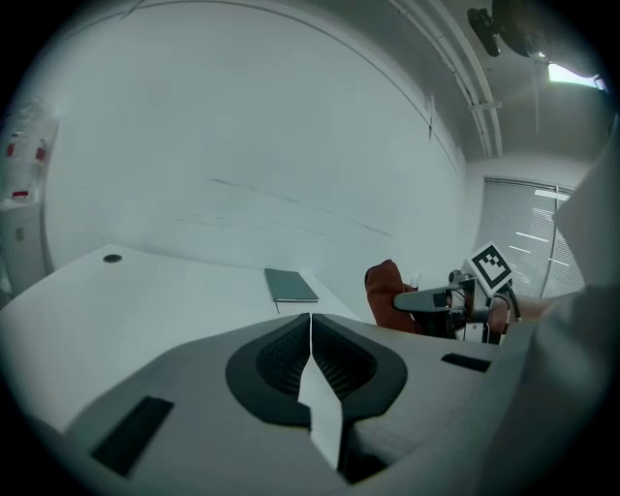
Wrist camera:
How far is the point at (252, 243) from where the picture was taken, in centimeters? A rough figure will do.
57 cm
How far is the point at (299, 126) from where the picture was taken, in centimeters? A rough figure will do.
53 cm
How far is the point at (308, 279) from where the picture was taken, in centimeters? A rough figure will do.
65 cm
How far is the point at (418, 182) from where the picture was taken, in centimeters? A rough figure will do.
94 cm
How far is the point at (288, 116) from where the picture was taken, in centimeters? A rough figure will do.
49 cm
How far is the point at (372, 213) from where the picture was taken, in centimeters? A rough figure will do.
80 cm
